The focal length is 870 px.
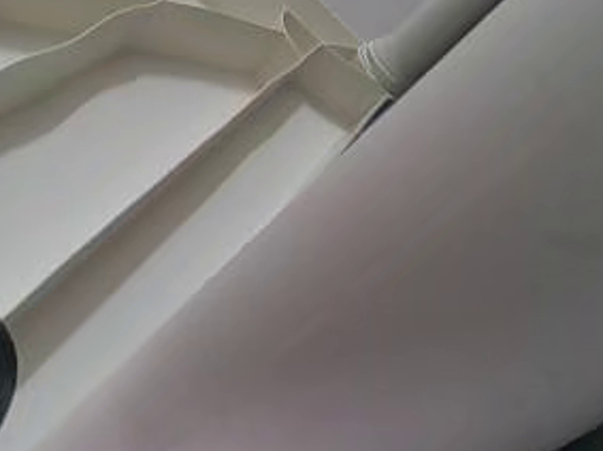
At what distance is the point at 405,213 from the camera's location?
78 mm

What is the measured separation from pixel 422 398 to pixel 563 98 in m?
0.029

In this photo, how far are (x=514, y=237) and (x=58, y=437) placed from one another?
0.074 m

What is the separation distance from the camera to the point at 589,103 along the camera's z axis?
0.230 ft

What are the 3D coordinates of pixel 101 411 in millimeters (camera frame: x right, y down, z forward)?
(-27, 25, 112)

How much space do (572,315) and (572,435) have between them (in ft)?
0.042

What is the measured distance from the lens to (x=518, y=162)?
0.238 feet

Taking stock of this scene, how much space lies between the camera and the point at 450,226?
76mm

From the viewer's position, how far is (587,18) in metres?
0.072

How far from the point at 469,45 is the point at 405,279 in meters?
0.022

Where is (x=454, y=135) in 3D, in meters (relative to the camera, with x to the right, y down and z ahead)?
(0.013, -0.008, 0.076)

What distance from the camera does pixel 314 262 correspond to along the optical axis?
85 mm

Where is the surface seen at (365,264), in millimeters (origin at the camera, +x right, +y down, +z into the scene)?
(6, 4, 81)

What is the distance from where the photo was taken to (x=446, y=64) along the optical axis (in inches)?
3.22

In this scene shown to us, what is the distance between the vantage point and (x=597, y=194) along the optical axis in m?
0.070

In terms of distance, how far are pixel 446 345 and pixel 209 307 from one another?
0.033 m

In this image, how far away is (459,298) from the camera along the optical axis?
0.076m

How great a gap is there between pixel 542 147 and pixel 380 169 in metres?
0.015
